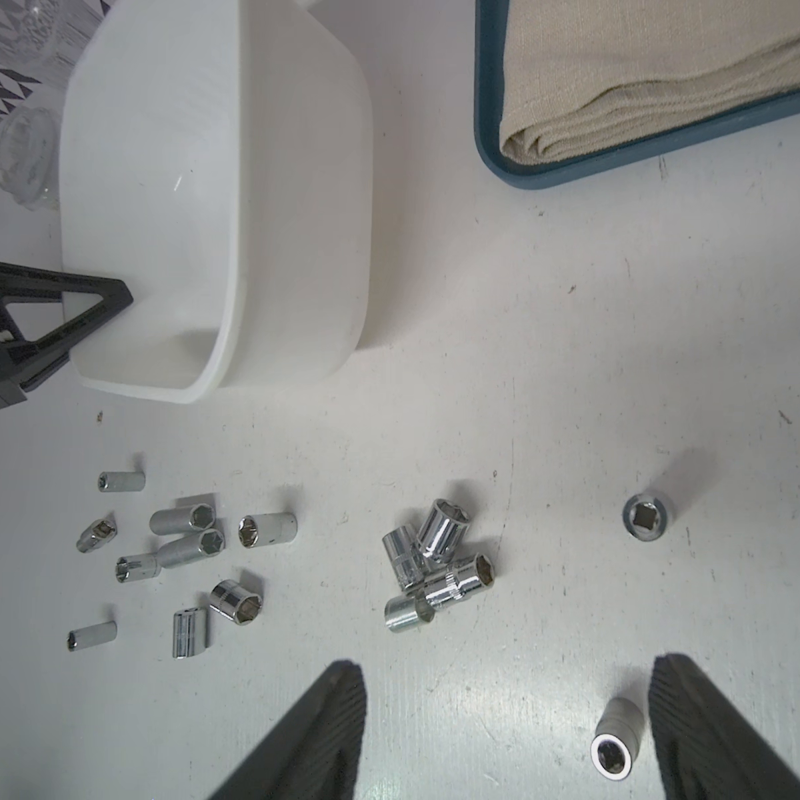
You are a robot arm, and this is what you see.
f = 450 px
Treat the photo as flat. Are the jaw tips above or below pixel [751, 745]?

The jaw tips appear above pixel [751, 745] in the photo.

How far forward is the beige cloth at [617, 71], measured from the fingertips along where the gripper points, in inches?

Around 5 in forward.

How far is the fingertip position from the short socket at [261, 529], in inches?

Close to 7 in.

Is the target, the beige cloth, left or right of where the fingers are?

Right.

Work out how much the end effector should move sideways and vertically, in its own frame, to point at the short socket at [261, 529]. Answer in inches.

It's 4 in left and 3 in down.

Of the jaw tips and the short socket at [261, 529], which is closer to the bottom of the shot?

The jaw tips are closer to the bottom edge than the short socket at [261, 529].

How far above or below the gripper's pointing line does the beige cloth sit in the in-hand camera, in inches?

Jog 5 in up.

